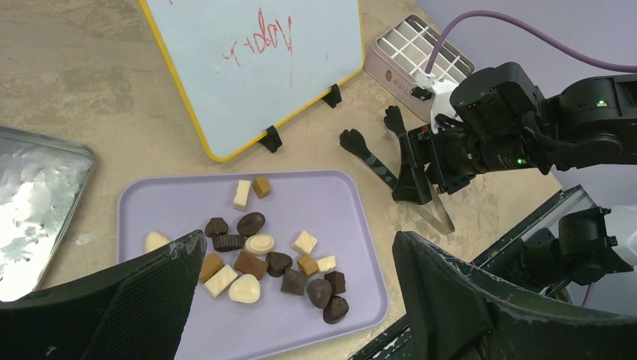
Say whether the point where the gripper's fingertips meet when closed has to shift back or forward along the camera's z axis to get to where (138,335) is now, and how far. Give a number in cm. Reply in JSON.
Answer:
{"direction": "back", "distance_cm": 5.5}

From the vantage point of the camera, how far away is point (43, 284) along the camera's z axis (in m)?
0.310

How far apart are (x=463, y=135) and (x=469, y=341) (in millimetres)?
348

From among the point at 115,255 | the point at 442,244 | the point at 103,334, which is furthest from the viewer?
the point at 442,244

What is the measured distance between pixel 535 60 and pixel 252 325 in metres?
0.758

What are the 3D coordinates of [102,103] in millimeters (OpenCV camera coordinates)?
(-285, -103, 412)

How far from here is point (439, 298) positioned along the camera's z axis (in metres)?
0.106

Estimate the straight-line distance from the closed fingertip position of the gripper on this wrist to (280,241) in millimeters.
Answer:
272

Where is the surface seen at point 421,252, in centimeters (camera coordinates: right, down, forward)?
(3.7, 2.6, 12.2)

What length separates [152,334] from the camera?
10.1 centimetres

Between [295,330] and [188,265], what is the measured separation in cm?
27.9

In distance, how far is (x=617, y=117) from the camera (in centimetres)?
27.5

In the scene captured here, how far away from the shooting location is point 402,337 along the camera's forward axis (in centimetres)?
41.2

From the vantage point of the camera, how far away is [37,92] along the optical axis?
389 millimetres

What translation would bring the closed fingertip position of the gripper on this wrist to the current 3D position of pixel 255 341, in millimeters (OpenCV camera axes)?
(-67, 148, 203)

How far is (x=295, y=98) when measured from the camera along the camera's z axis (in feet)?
1.560

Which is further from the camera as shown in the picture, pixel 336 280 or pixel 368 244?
pixel 368 244

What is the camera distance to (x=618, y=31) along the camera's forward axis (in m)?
0.570

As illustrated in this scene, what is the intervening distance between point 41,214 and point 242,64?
0.269 meters

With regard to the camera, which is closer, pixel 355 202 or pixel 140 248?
pixel 140 248

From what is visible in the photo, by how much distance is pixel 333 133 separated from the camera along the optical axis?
527 mm

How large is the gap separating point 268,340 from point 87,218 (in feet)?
0.784

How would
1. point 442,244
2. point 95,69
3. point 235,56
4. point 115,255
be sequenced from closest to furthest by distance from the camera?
1. point 115,255
2. point 235,56
3. point 95,69
4. point 442,244

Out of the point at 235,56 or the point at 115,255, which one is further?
the point at 235,56

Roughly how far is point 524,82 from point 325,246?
29.0cm

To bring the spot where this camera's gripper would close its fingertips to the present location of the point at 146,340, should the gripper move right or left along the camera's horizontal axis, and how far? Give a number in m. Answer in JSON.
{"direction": "left", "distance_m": 0.046}

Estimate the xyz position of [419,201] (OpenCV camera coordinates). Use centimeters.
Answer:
(13.3, 2.5, 44.5)
